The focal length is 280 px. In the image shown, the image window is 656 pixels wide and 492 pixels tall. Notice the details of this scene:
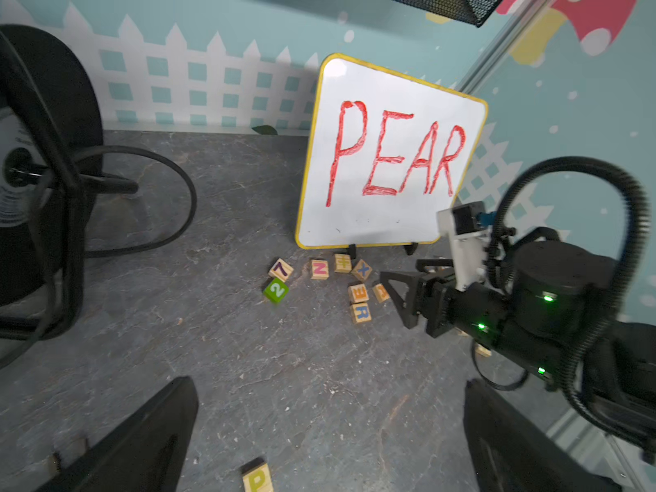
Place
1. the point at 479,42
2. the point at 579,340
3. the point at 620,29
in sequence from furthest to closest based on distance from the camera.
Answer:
the point at 479,42 → the point at 620,29 → the point at 579,340

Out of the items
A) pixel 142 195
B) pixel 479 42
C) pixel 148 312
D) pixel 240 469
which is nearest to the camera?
pixel 240 469

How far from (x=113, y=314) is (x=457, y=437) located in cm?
55.0

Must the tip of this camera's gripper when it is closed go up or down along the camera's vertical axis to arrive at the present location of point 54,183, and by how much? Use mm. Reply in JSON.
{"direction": "up", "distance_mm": 103}

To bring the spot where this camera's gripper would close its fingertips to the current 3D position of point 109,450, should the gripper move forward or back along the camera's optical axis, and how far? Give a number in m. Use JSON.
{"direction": "back", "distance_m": 0.032}

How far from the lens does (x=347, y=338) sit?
46.7cm

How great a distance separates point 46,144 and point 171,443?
0.829ft

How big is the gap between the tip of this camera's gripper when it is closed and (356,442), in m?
0.380

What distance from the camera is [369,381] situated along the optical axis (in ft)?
1.476

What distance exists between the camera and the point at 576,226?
592 mm

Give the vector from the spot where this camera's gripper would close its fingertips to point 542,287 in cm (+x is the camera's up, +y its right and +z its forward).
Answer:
(1.8, 16.8, 11.9)

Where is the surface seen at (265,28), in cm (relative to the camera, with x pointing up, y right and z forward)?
(34.8, -10.6, 45.9)

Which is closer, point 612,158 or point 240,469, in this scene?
point 240,469

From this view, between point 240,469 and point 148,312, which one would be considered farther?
point 148,312

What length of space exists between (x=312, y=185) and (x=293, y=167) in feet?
0.577

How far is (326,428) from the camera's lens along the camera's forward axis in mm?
398

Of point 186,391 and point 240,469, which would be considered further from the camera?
point 240,469

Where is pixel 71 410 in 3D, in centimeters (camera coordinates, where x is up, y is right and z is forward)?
(-17.1, -28.4, 30.8)

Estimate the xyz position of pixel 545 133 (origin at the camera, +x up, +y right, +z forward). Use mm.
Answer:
(238, 489, 613)

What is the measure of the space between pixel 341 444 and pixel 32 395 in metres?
0.371

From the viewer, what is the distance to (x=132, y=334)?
1.172 feet

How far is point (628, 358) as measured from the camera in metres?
0.227

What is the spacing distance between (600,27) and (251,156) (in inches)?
27.86

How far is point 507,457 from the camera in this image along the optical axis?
0.250ft

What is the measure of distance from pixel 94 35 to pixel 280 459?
61.0 centimetres

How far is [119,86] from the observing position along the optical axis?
0.454m

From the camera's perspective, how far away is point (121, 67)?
43.2 cm
